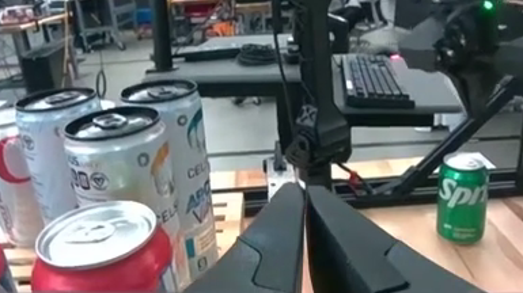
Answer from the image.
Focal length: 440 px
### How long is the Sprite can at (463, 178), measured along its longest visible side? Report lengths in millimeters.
Somewhere around 128 mm.

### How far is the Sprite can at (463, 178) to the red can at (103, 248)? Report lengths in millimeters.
roughly 527 mm

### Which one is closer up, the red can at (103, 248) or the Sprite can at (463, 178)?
The red can is closer.

